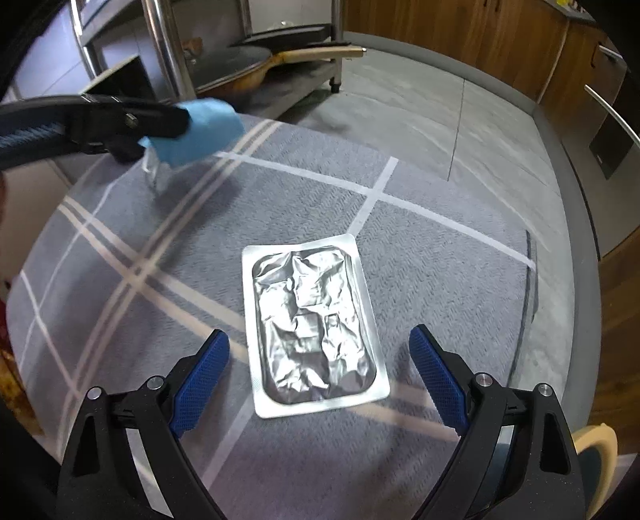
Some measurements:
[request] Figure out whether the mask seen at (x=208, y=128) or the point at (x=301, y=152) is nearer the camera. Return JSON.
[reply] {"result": "mask seen at (x=208, y=128)"}
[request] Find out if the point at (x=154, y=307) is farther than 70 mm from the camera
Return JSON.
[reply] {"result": true}
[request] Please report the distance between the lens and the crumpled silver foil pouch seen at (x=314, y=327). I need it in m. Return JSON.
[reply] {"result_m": 0.120}
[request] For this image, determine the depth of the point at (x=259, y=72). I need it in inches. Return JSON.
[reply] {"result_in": 13.8}
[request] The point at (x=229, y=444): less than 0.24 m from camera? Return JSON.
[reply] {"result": true}
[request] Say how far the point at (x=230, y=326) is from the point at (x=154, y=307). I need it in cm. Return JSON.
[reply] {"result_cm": 5.8}
